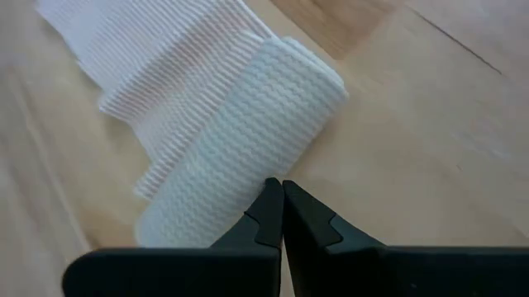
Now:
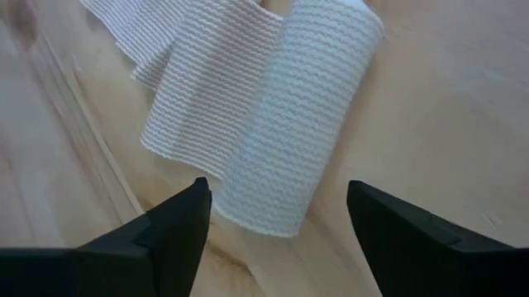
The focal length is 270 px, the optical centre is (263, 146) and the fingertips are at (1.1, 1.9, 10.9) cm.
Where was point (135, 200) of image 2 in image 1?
[83, 238]
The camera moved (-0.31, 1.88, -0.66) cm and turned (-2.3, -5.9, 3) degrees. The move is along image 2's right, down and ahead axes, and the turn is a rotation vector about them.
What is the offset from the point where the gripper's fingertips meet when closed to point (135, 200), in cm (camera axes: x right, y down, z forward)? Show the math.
Match in image 1: (83, 238)
Lens distortion: small
Without the rotation = (83, 238) rotated by (2.3, 5.9, -3) degrees = (127, 229)
Disparity in y = 229 - 200 = 29 px
Pixels from centre = 229 - 146 = 83 px
Depth = (focal length * move down - pixels from centre * move ahead) / disparity = (270 * 1.88 - 83 * (-0.66)) / 29 = (507.6 - (-54.78)) / 29 = 562.38 / 29 = 19.4 cm
Right of the camera ~ -9.3 cm
Down from the camera ~ 4.0 cm
From the fingertips = (right, down, depth) - fingertips = (-9.3, 4.0, 19.4) - (1.1, 1.9, 10.9) = (-10.4, 2.1, 8.5) cm
Between the fingers? no
